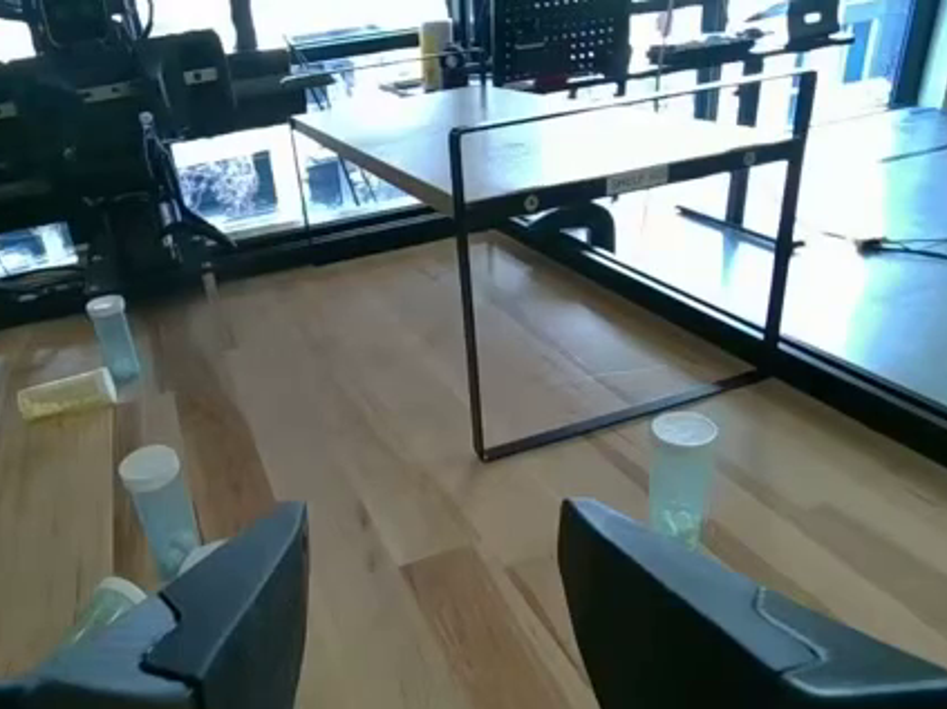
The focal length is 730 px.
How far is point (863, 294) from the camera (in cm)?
248.5
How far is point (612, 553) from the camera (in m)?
0.087
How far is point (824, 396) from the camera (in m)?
0.422
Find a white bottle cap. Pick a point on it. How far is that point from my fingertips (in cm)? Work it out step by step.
Where the fingertips would meet: at (448, 526), depth ≈ 10.9 cm
White bottle cap: at (151, 466), depth ≈ 33.2 cm
Forward = object depth - fingertip depth = 33.2 - 10.9 = 22.3 cm
Right of the fingertips ≈ -11.5 cm
Down from the fingertips ≈ 1.1 cm
Distance = √(forward² + right² + down²) = √(22.3² + (-11.5)² + 1.1²) = 25.1 cm
